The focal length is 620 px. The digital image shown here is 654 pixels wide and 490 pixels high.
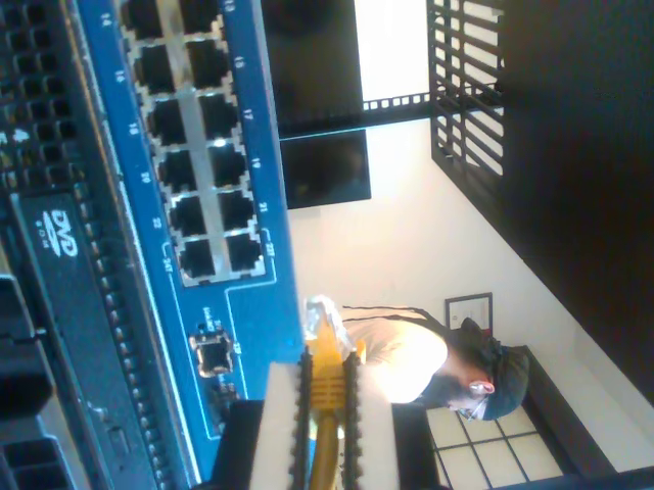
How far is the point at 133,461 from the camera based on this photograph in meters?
0.204

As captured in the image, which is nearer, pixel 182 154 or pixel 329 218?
pixel 182 154

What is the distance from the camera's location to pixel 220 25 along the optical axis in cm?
16.2

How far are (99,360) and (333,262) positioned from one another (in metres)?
3.135

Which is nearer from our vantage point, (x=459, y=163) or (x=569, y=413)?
(x=459, y=163)

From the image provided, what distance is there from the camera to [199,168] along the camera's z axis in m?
0.177

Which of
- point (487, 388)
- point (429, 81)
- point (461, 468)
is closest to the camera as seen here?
point (429, 81)

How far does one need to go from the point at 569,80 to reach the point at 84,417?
26.9cm

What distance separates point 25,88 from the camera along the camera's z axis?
152 millimetres

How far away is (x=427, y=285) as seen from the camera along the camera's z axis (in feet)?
11.362

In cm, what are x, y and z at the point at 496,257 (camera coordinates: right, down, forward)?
(88.4, 8.4, 341.5)

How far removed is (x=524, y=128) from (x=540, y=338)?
3.736 m

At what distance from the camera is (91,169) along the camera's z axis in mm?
163

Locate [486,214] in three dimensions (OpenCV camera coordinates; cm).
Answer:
(11.7, -2.1, 47.9)

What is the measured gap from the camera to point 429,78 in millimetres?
602

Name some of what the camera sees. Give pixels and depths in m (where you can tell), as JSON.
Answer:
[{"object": "person", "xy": [450, 366], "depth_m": 1.967}, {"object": "cable", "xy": [323, 369]}, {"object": "blue switch", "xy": [255, 153], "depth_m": 0.178}]

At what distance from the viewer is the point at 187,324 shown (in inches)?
7.78

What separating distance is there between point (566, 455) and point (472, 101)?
10.943 feet
